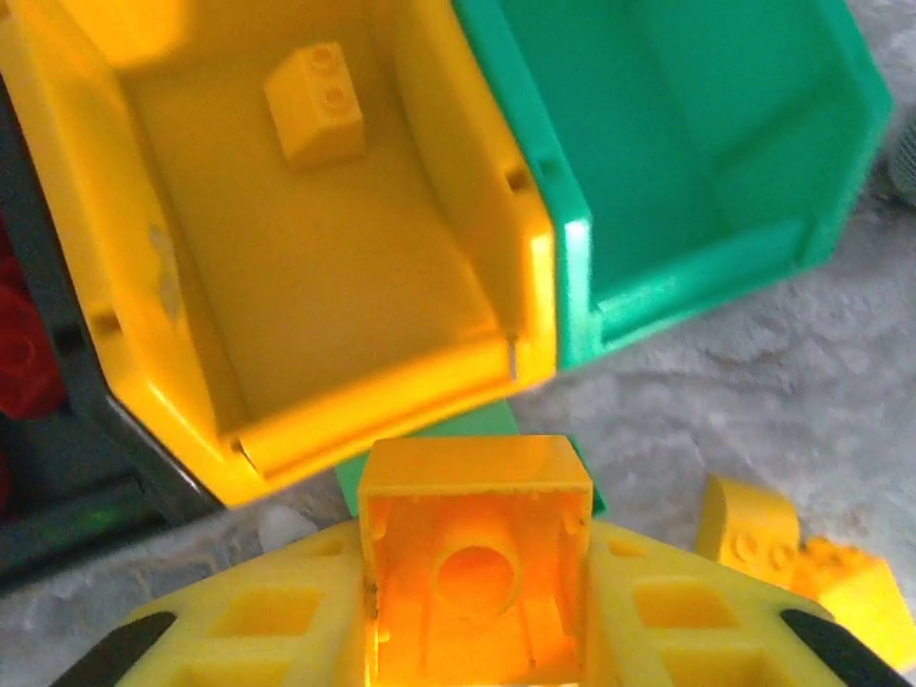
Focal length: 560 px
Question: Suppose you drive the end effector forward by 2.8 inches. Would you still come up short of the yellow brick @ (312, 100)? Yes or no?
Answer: Yes

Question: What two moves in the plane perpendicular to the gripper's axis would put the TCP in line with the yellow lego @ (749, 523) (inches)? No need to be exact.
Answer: 4 inches to the right, 3 inches down

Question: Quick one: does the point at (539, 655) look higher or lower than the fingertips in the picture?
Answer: Lower

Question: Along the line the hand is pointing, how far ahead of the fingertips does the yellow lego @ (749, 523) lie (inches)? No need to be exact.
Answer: 4 inches

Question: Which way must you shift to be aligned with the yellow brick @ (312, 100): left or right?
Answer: Left

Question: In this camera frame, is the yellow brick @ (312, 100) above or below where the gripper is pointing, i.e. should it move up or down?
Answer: Up

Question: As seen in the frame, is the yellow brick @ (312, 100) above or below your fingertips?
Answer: Above

